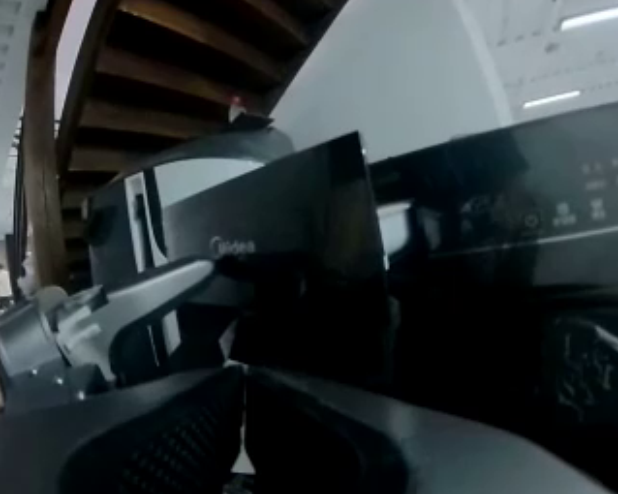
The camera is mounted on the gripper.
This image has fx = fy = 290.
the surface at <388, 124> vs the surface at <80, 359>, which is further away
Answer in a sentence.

From the camera's viewpoint, the farther of the surface at <388, 124> and the surface at <80, 359> is the surface at <388, 124>.

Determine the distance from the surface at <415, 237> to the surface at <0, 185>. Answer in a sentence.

The distance separating the surface at <415, 237> and the surface at <0, 185> is roughly 5.67 m.

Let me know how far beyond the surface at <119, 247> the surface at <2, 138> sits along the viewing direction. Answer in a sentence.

Taking the surface at <119, 247> as the reference, the surface at <2, 138> is farther away by 1.41 m.

